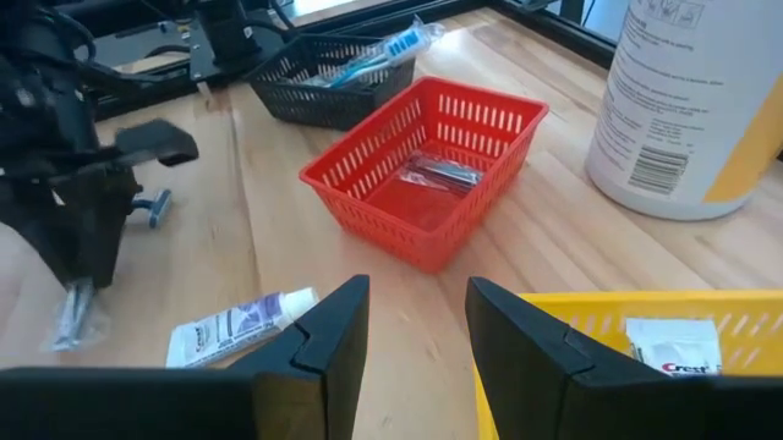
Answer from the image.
Query: Work out how much the end effector should move sideways and vertically to point at the red bin at (449, 120). [cm]
Result: Right: 4.1 cm and up: 1.8 cm
Query: Where does the tall white can sit laterally compared with the fingertips? [cm]
Result: Right: 16.2 cm
Query: What horizontal-and-vertical displacement aligns the gripper with the yellow bin at (743, 311)? [cm]
Result: Right: 14.2 cm and down: 4.0 cm
Query: How far ahead of the fingertips is the yellow bin at (743, 311), measured along the gripper's pointing direction? [cm]
Result: 4.9 cm
Query: How far forward is the tall white can, measured from the fingertips along where the gripper points? [cm]
Result: 13.3 cm
Query: How far must you still advance to be level with the red bin at (449, 120)? [cm]
Result: 25.2 cm
